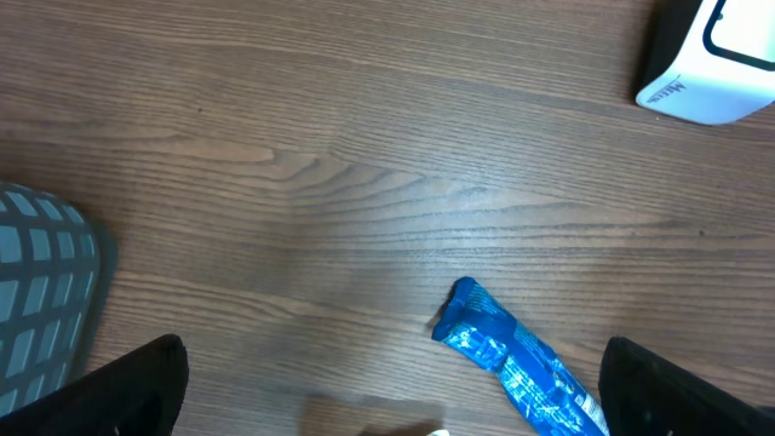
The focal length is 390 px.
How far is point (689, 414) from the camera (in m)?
0.065
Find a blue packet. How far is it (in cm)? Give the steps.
Location: (477, 327)
Edge pixels: (505, 389), (546, 344)
Apparent size = sqrt((546 - 505)^2 + (389 - 344)^2) = 61 px
True size: about 4.9 cm
Distance = focal length * true size / apparent size = 390 * 4.9 / 61 = 31.3 cm
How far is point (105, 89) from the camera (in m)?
0.338
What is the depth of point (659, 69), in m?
0.324
